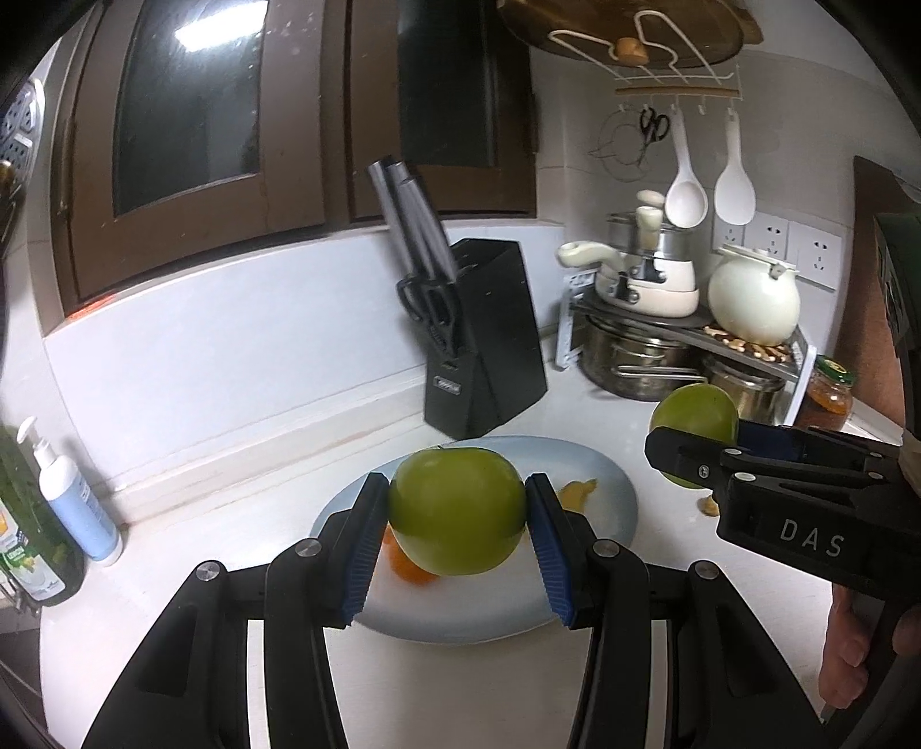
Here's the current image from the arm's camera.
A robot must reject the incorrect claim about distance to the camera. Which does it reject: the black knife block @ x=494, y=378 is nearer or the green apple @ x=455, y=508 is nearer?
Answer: the black knife block is nearer
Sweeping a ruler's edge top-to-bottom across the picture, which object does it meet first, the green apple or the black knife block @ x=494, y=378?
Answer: the black knife block
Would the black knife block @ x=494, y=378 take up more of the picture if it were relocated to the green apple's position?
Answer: yes
